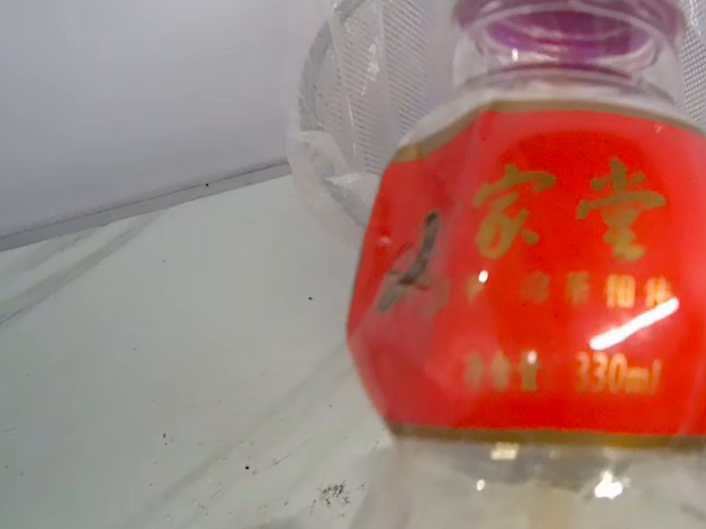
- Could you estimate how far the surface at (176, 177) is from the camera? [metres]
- ~0.744 m
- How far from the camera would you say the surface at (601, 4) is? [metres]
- ~0.080 m
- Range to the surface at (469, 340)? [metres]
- ~0.067 m
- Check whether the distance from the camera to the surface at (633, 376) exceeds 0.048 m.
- yes
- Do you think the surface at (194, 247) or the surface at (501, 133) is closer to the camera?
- the surface at (501, 133)
